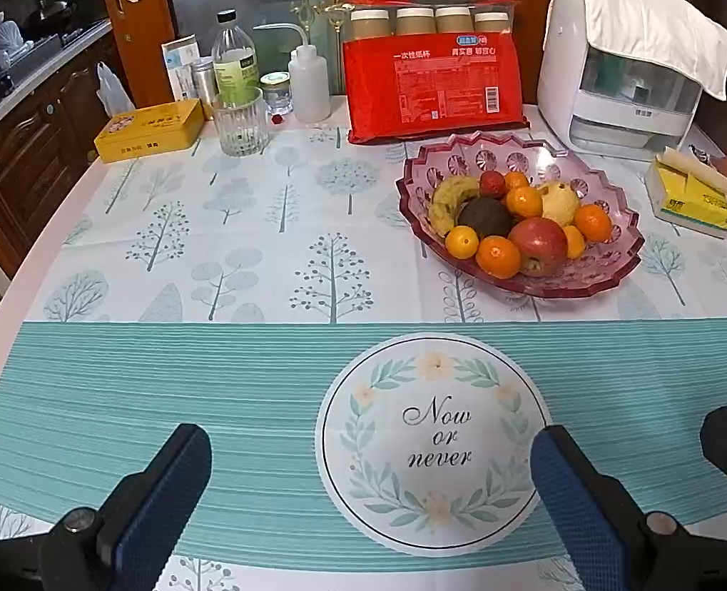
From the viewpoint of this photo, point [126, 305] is 17.7 inches away.
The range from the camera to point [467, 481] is 12.8 inches.
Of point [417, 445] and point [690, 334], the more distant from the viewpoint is point [690, 334].
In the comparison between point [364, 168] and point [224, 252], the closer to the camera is point [224, 252].
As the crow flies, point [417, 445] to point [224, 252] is 12.2 inches.
